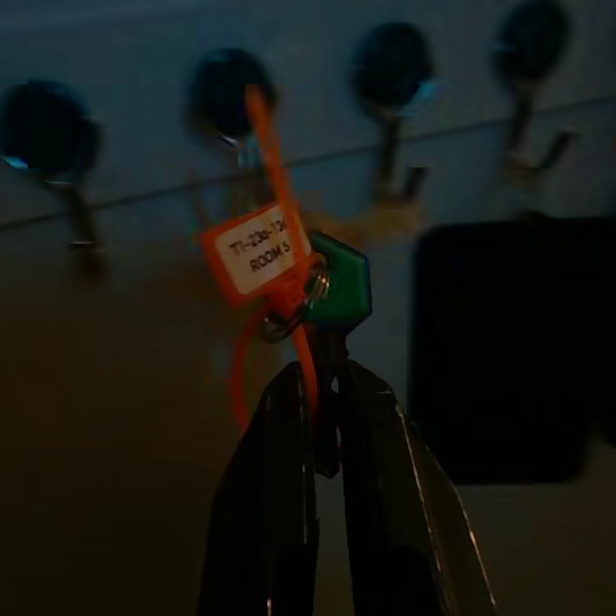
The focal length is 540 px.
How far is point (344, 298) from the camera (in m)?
0.103
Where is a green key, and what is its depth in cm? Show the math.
Position in the image: (342, 308)
Edges: (338, 328), (342, 243)
Span in pixels = sqrt((342 - 338)**2 + (328 - 243)**2) = 85 px
True span ~ 1.6 cm
Distance = focal length * true span / span in pixels = 540 * 1.6 / 85 = 10.2 cm
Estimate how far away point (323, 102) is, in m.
0.143
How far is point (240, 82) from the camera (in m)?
0.135
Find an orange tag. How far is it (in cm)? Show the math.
Position in the image: (249, 249)
Edges: (212, 272), (305, 234)
Span in pixels = sqrt((305 - 212)**2 + (272 - 234)**2) = 100 px
True span ~ 1.9 cm
Distance = focal length * true span / span in pixels = 540 * 1.9 / 100 = 10.3 cm
